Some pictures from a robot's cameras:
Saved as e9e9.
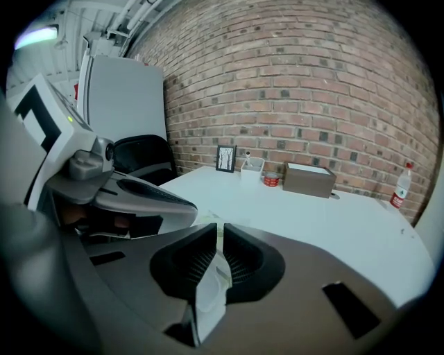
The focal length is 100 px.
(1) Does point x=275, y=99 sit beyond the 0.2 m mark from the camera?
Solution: Yep
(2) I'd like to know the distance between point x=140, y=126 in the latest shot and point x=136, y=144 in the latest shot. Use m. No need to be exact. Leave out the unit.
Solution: 0.12
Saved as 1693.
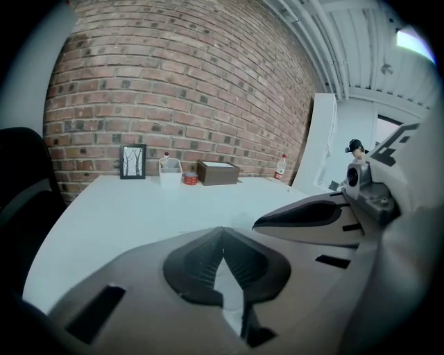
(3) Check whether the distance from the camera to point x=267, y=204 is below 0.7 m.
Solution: Yep
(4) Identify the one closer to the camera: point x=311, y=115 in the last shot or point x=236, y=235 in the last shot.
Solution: point x=236, y=235 in the last shot
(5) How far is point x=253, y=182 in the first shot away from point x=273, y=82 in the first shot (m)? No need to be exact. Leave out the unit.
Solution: 0.46
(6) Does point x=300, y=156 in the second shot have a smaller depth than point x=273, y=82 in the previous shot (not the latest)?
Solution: Nope
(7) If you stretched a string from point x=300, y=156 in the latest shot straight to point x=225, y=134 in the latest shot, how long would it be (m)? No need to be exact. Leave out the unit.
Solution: 1.23
